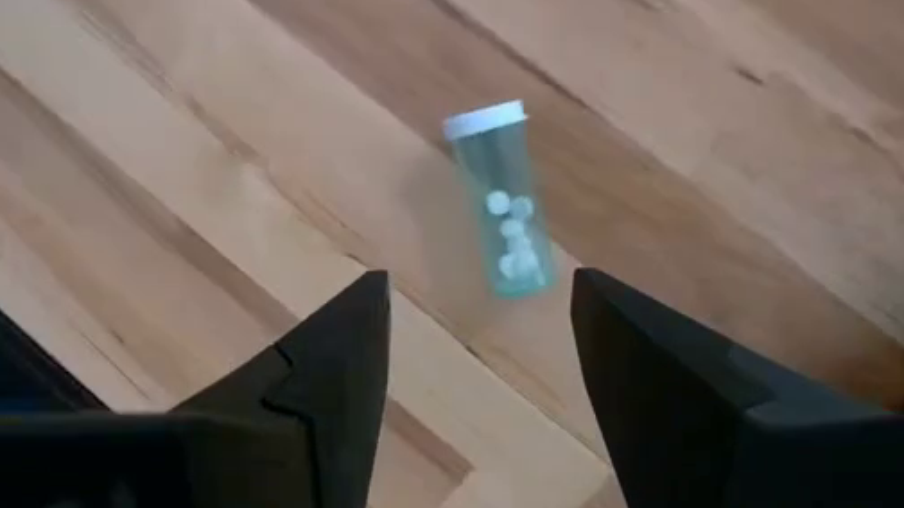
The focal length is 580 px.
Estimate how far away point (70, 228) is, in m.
0.25
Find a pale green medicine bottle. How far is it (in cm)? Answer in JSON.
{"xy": [485, 131], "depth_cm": 20.2}
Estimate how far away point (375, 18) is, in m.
0.21
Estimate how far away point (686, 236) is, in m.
0.20
